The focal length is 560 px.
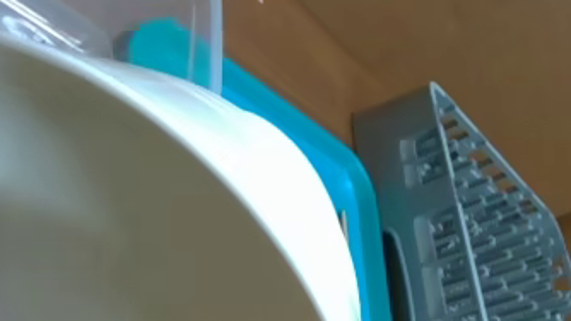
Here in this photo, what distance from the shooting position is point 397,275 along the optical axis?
52.6cm

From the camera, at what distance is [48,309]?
0.130 m

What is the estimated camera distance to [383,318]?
1.653 feet

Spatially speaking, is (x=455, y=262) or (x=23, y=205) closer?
(x=23, y=205)

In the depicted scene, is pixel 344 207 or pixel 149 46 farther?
pixel 344 207

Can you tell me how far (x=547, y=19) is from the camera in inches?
26.95

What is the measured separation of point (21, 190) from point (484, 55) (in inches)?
28.08

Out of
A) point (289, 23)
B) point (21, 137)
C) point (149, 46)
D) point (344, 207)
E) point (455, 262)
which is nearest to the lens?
point (21, 137)

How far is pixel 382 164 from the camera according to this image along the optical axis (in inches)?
23.54

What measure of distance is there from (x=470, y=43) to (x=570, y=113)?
262mm

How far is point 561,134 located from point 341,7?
48.0cm

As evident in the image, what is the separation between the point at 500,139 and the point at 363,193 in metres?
0.442

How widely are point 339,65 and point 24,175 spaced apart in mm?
590

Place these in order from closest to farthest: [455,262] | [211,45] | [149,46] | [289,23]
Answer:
[211,45] < [149,46] < [455,262] < [289,23]

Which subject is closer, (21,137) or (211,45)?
(21,137)

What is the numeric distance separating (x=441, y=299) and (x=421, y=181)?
126 mm

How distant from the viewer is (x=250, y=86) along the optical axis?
1.574ft

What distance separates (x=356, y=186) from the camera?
574 millimetres

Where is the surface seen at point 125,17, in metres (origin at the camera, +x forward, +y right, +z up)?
(0.359, -0.096, 0.087)

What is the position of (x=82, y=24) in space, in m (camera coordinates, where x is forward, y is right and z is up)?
(0.361, -0.122, 0.083)

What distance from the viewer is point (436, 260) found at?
51.1 cm

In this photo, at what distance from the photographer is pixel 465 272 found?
490mm

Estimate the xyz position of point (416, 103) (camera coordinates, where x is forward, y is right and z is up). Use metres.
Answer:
(0.609, 0.146, 0.064)
